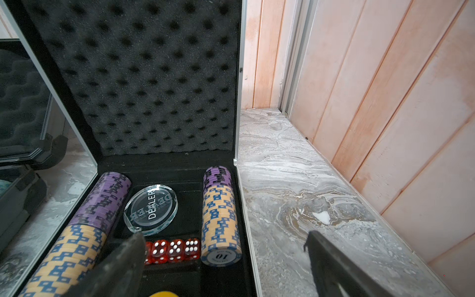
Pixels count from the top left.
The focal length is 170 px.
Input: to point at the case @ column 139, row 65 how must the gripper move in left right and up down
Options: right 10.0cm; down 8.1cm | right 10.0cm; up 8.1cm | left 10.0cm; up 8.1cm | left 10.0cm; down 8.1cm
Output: left 10.0cm; up 8.1cm
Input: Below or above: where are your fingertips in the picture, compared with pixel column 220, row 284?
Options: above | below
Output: above
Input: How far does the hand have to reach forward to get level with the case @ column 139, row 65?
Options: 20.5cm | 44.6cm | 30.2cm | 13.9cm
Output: 13.9cm
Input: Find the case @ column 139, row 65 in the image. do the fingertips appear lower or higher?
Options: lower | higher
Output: lower
